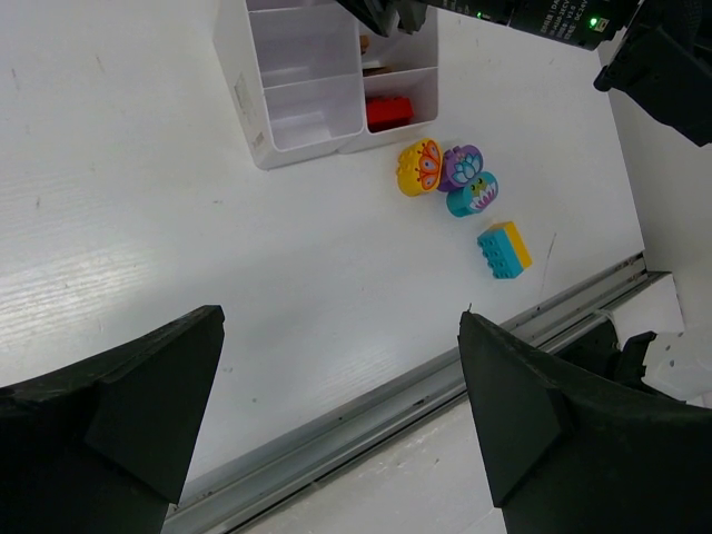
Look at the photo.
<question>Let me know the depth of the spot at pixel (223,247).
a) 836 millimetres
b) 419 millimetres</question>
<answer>b)</answer>
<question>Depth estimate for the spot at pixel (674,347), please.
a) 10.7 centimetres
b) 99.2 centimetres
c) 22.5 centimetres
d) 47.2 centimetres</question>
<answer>d)</answer>
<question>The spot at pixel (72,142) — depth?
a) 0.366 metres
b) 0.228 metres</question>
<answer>a)</answer>
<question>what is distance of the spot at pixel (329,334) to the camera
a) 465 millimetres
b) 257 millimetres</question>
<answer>a)</answer>
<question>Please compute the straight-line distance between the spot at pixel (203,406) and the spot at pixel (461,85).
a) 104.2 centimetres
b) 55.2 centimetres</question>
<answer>b)</answer>
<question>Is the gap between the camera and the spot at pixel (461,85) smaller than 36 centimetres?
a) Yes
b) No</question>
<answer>b)</answer>
